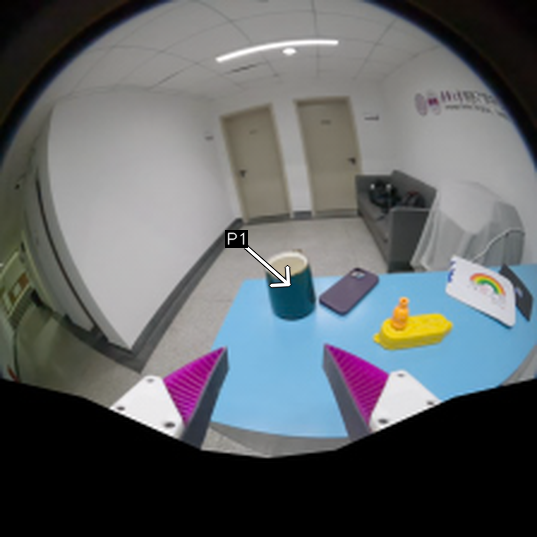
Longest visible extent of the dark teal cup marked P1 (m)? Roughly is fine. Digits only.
0.15
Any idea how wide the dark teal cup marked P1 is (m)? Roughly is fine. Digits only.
0.09
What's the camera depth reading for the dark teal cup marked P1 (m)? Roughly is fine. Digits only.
0.39
